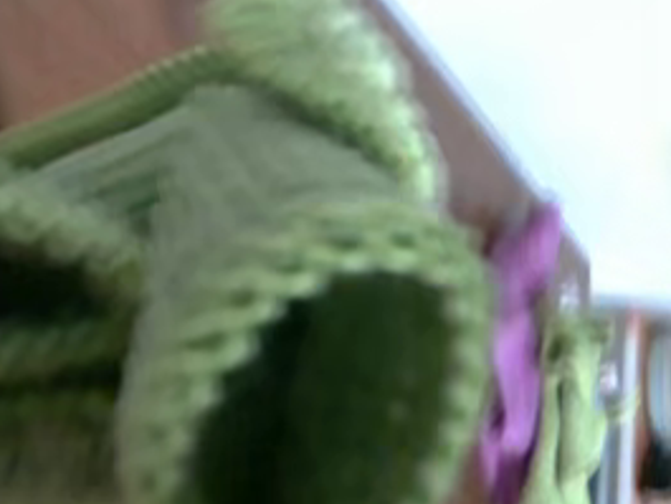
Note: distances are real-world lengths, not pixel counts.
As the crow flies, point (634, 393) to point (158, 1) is 117 centimetres.
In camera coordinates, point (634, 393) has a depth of 131 centimetres.
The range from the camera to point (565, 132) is 72 centimetres.
